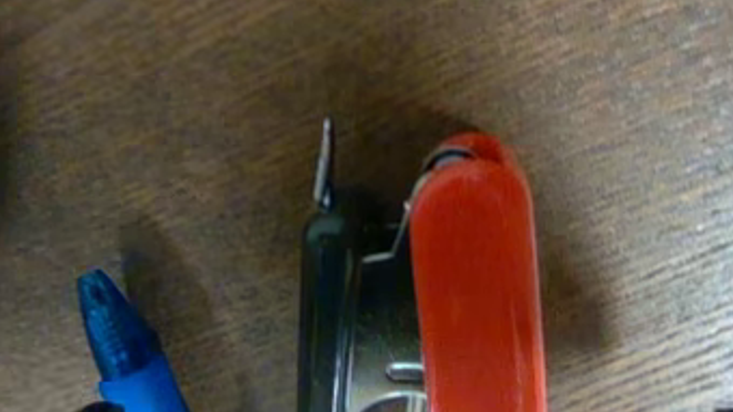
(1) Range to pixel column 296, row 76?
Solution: 0.106 m
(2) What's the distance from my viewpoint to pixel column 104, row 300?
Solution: 0.114 m
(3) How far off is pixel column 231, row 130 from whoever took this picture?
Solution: 0.110 m
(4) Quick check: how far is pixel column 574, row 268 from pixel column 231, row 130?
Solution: 0.058 m
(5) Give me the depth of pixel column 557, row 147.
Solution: 0.104 m
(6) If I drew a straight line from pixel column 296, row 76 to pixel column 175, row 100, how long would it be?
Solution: 0.019 m
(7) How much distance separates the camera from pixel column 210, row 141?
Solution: 0.111 m
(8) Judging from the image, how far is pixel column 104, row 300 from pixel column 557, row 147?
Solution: 0.074 m
